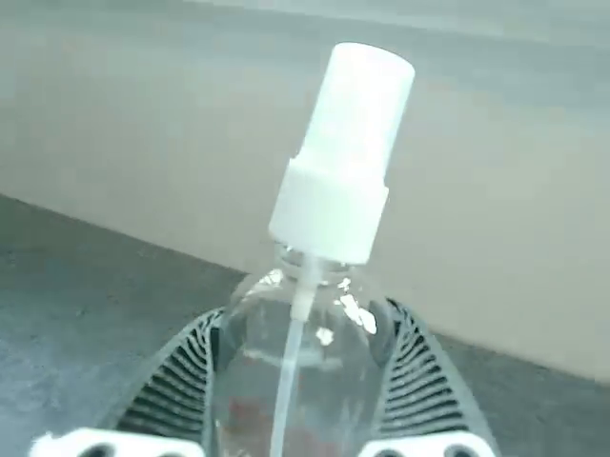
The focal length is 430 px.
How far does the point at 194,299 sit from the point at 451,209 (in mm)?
237

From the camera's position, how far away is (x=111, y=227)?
1.564 feet

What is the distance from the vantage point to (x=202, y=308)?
0.380 m

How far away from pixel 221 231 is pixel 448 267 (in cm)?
21.6

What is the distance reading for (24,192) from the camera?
0.509m

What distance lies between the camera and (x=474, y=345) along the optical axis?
1.215 ft

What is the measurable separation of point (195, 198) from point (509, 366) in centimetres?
31.7

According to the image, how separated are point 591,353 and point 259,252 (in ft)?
0.954

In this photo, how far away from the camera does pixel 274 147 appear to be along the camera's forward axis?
14.36 inches

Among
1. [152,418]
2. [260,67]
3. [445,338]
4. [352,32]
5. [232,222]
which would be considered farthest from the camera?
[232,222]

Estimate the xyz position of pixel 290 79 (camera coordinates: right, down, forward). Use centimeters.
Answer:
(-2.0, -11.6, 33.4)

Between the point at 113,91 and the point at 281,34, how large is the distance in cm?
18.4

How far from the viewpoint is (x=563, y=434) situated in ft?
0.979

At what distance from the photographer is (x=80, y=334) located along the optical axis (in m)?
0.341

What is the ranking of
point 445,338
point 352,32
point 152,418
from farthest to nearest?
point 445,338
point 352,32
point 152,418

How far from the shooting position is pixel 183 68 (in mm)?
365

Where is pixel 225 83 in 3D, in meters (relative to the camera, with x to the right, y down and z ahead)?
(-0.075, -0.121, 0.357)

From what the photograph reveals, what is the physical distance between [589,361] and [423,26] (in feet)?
0.931

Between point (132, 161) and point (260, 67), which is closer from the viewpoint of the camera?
point (260, 67)

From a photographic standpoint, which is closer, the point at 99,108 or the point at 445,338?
the point at 445,338

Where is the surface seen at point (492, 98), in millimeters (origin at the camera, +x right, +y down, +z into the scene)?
(116, -86, 285)

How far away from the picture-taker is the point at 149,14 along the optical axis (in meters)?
0.354

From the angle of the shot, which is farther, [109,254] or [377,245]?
[109,254]
